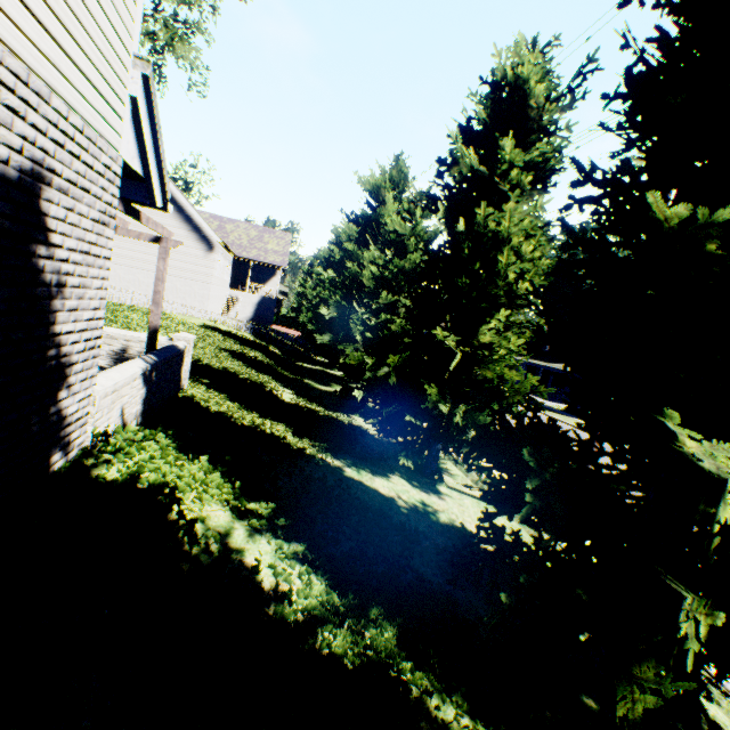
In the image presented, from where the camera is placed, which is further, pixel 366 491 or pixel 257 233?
pixel 257 233

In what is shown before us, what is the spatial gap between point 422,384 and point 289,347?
65.5ft

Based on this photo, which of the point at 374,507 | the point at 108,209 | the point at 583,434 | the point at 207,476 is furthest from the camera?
the point at 583,434

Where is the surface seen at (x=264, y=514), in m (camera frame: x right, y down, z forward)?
(-1.28, 1.91, 4.64)

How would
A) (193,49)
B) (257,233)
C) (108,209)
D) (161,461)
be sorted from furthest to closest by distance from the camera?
(257,233) → (193,49) → (161,461) → (108,209)

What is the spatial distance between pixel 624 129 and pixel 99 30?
565 centimetres

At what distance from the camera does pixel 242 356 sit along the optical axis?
18.2 m

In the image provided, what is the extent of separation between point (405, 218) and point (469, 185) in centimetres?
660

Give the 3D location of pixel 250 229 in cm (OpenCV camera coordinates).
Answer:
(-1290, -1521, 4106)

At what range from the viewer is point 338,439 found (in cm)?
1031

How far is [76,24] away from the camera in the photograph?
3.00 m

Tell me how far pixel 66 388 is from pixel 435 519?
6.38 metres

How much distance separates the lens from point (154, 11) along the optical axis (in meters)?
18.6

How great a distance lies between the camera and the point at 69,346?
3727 millimetres

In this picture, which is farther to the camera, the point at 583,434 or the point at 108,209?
the point at 583,434

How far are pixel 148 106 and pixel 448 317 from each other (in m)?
6.64

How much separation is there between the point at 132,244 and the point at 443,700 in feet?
103

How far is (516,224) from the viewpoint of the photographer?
8125 mm

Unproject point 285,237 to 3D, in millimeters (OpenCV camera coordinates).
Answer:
(-9169, -14711, 42219)

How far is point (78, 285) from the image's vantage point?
3.70 meters

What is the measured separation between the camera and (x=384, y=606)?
3.97m

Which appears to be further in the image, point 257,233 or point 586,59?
point 257,233

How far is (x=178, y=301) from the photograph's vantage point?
1098 inches
